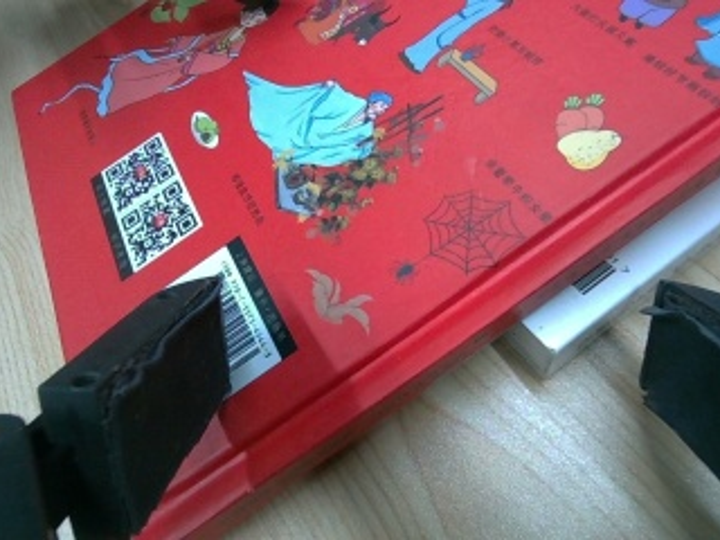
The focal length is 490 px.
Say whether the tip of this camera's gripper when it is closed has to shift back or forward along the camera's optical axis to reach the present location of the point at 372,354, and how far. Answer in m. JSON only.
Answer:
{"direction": "back", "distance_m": 0.032}

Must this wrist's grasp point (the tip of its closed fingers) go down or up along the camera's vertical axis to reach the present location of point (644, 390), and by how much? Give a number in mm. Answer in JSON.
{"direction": "down", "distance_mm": 18}

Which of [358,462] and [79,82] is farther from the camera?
[79,82]

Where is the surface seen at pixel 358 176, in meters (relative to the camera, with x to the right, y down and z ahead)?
(0.000, -0.018, 0.097)

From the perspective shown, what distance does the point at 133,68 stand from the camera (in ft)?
0.514

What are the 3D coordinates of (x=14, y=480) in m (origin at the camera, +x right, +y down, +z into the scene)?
(-0.035, 0.021, 0.051)

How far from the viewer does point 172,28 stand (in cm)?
16.1

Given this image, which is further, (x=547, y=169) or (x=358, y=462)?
(x=358, y=462)

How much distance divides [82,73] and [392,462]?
0.160m

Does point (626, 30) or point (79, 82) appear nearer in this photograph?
point (626, 30)

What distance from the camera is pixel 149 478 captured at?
0.209ft

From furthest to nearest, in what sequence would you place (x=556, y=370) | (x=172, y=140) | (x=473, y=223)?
(x=172, y=140) → (x=556, y=370) → (x=473, y=223)

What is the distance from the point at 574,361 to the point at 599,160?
0.047m

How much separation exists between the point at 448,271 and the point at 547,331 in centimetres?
2.8

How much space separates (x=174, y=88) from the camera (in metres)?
0.141

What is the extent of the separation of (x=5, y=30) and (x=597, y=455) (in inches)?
11.44

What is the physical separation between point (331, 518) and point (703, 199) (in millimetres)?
104

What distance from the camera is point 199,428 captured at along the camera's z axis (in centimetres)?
7.5

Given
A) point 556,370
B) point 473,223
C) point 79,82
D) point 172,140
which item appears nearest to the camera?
point 473,223

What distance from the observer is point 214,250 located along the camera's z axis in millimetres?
101

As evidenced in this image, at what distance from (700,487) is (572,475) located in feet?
0.078

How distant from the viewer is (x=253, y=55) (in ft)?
0.435

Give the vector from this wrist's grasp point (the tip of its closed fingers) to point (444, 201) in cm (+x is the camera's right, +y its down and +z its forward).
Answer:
(-0.1, -1.9, -2.4)

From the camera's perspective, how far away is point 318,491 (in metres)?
0.104

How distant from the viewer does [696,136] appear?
7.8cm

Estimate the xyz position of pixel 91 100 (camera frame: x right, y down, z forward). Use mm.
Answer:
(-84, -53, 157)

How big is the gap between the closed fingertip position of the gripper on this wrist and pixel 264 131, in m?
0.054
